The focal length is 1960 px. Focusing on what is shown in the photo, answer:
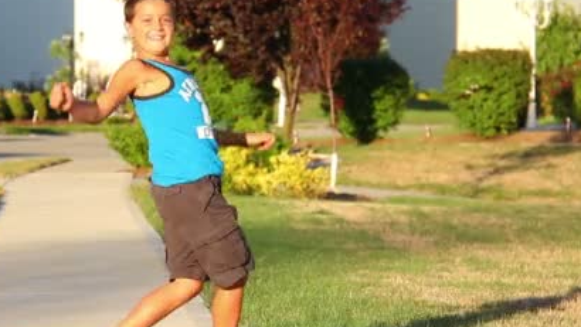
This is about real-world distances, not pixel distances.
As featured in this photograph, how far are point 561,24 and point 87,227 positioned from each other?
42908 millimetres

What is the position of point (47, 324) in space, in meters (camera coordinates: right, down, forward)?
(-1.33, 0.88, 10.68)

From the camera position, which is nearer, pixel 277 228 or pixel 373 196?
pixel 277 228

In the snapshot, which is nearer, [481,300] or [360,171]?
[481,300]

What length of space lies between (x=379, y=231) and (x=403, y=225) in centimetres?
82

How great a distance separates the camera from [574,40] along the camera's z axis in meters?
58.7

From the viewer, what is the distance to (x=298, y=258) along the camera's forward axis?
14921mm

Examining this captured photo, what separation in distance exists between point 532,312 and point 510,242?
5.87 m

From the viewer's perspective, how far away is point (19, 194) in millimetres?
21994

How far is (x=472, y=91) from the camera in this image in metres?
36.9

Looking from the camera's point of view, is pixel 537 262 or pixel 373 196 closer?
pixel 537 262

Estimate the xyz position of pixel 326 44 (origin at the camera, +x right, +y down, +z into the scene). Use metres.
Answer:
(0.54, -1.78, 29.40)

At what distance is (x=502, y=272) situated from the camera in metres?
14.3

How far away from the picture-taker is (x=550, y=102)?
40.2 metres

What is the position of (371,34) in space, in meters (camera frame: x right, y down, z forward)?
(1.24, -1.96, 29.93)

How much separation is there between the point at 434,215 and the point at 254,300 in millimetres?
8848

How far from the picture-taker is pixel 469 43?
6878cm

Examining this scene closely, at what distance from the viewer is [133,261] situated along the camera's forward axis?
14212 millimetres

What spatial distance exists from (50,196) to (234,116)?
43.3ft

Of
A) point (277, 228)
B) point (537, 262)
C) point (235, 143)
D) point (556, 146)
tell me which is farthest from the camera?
point (556, 146)

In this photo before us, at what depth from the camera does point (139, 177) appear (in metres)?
27.1

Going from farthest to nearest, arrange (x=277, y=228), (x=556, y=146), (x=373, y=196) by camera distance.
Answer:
(x=556, y=146) > (x=373, y=196) > (x=277, y=228)

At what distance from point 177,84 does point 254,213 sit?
11.4 metres
